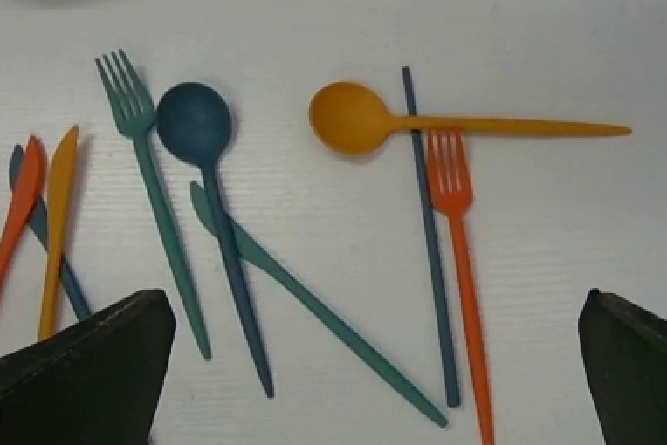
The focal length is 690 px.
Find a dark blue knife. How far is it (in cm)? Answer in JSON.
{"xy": [428, 213], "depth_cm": 37.2}
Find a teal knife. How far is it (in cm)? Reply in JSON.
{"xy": [325, 308], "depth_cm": 36.7}
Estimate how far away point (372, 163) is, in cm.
38.0
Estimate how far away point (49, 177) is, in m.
0.381
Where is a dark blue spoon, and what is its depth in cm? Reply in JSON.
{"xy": [194, 119], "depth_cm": 37.4}
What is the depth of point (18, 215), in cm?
38.0
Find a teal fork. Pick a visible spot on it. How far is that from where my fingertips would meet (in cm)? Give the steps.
Where the fingertips would meet: at (371, 306), depth ≈ 14.9 cm
Teal fork: at (144, 143), depth ≈ 38.3 cm
Ahead = object depth − fingertip depth = 38.3 − 14.9 = 23.4 cm
Right of the fingertips ≈ -12.7 cm
Down from the fingertips ≈ -5.8 cm
Distance = √(ahead² + right² + down²) = √(23.4² + (-12.7)² + (-5.8)²) = 27.2 cm
